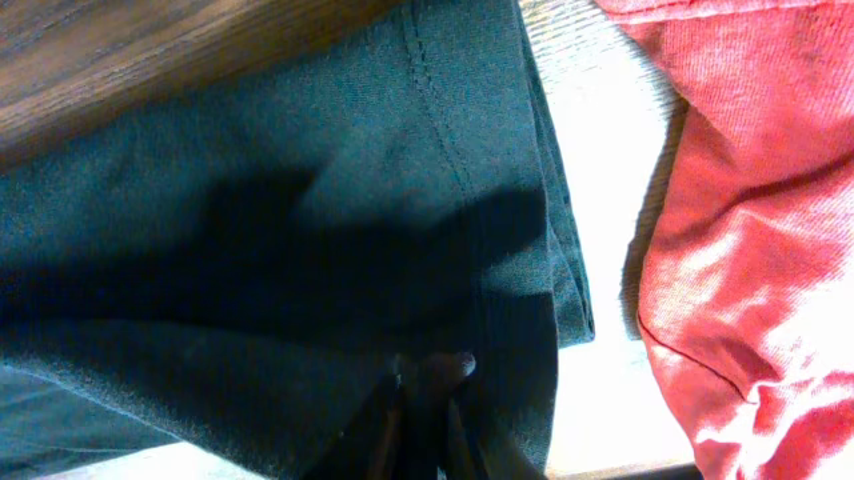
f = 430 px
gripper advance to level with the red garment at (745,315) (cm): 5
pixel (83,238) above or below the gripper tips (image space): above
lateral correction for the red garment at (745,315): right
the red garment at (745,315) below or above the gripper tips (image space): above
